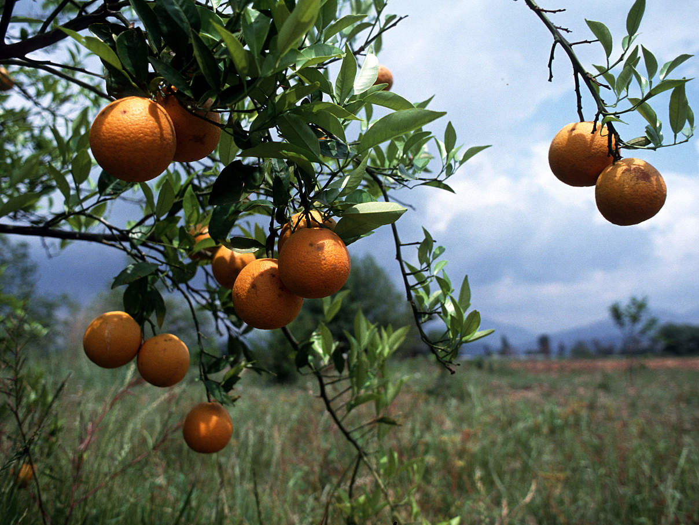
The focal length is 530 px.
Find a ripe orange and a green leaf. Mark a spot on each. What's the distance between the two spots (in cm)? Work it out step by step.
Ripe orange: at (133, 139), depth ≈ 46.2 cm
Green leaf: at (396, 126), depth ≈ 45.7 cm
Gap across the image ≈ 23.0 cm
Depth gap = 46.2 − 45.7 = 0.5 cm
Total distance = √(gap across the image² + depth gap²) = √(23.0² + 0.5²) = 23.0 cm
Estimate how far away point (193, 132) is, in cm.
52.0
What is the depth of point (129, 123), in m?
0.46
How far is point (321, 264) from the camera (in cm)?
46.8
